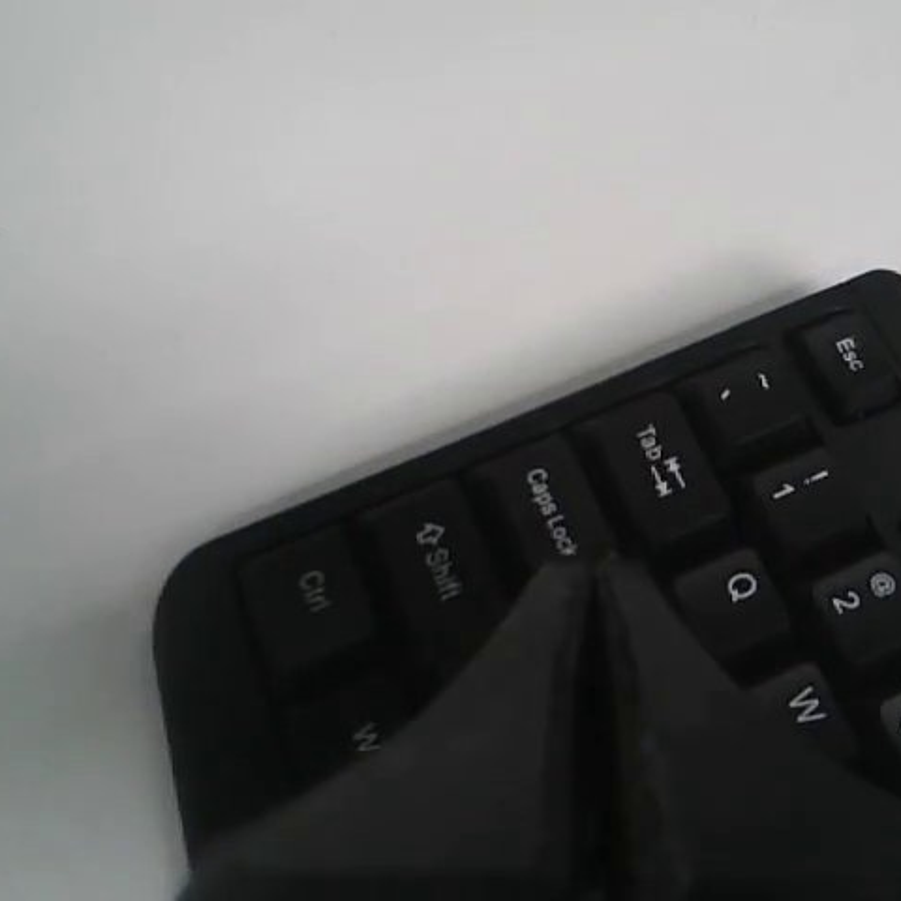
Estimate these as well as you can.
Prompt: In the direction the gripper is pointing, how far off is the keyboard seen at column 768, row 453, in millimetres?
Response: 38 mm

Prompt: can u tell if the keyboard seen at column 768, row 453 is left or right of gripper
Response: right

